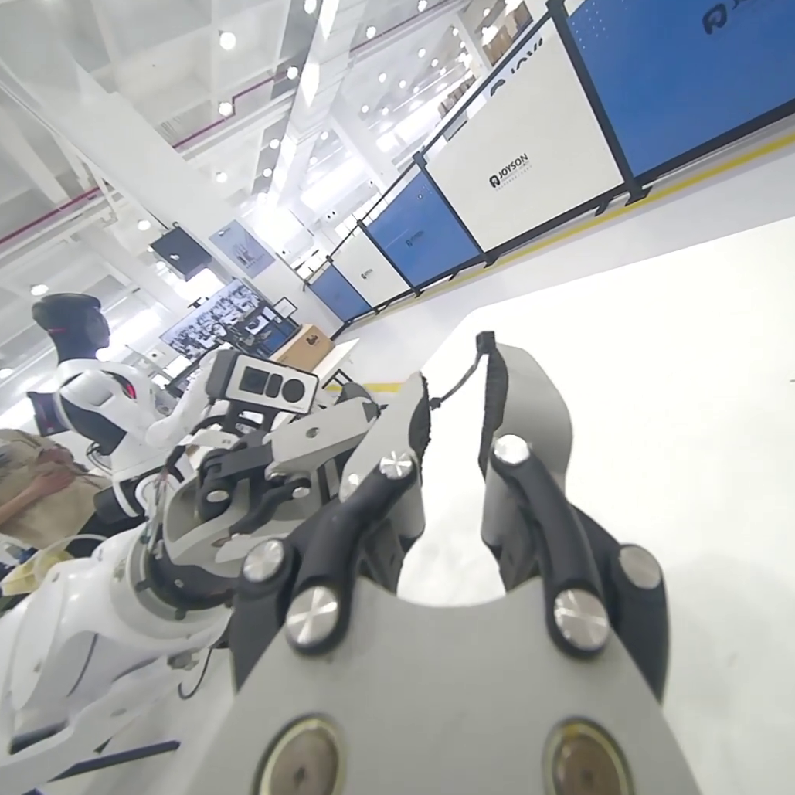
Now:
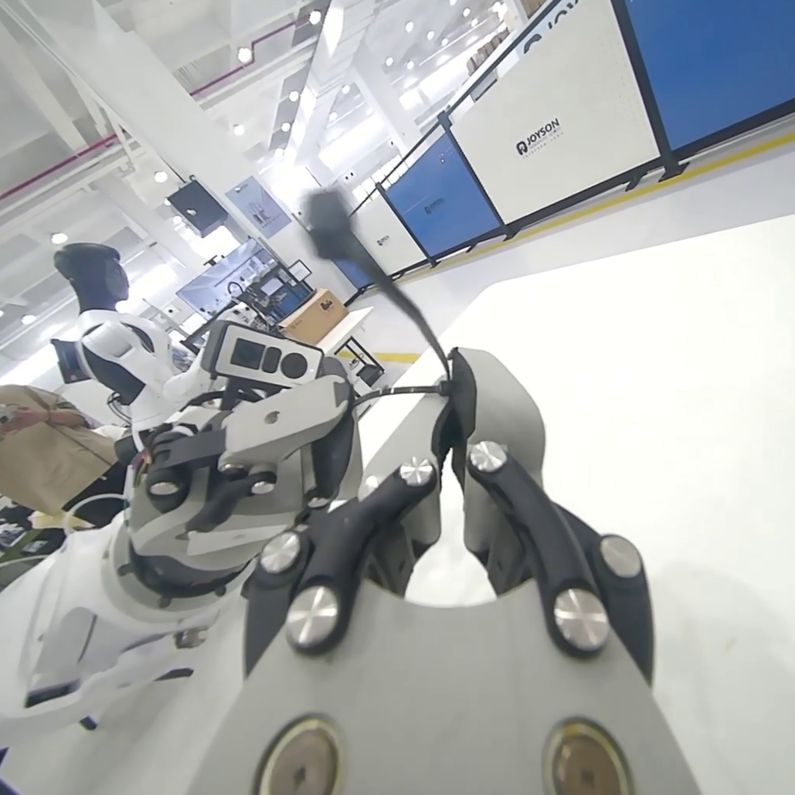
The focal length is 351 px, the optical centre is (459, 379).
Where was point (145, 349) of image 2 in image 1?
[127, 396]
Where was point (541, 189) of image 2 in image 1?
[516, 218]
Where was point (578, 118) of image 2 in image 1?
[545, 152]
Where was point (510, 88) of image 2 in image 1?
[480, 128]
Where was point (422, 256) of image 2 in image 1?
[406, 286]
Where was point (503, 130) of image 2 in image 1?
[476, 166]
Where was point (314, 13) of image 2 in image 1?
[292, 69]
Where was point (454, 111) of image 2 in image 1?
[429, 151]
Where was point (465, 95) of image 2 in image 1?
[438, 136]
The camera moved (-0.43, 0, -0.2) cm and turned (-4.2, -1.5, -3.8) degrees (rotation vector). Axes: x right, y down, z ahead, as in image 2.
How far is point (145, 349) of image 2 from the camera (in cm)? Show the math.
Same point in image 1: (127, 396)
Lens distortion: too large to triangulate
Estimated depth ≈ 123.1 cm
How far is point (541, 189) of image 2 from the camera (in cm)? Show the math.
Same point in image 1: (516, 218)
Lens distortion: small
Corrected for the turn = (516, 218) rotated by (4.2, 1.5, 3.8) degrees = (540, 189)
Parallax in x = 540 − 541 = -1 px, too small to triangulate
Estimated depth ≈ 261.3 cm
